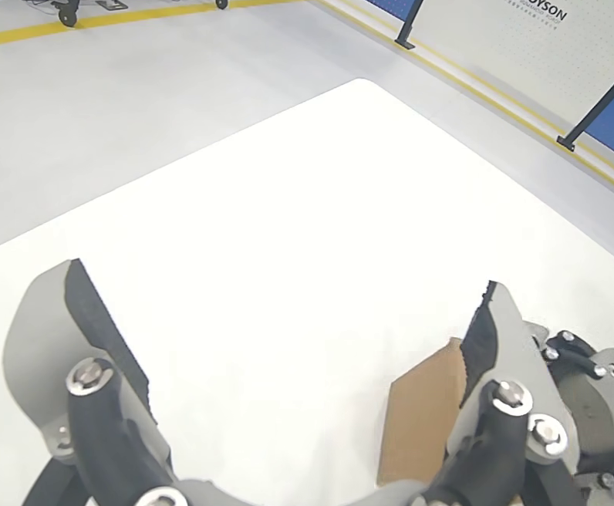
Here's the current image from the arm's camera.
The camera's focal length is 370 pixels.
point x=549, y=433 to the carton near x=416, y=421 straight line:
17.7 cm
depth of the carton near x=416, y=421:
23.4 cm
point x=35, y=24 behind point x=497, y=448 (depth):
153.2 cm
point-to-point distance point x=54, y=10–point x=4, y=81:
66.9 cm
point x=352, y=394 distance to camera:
28.5 cm
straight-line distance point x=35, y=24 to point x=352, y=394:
213.9 cm
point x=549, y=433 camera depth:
7.4 cm
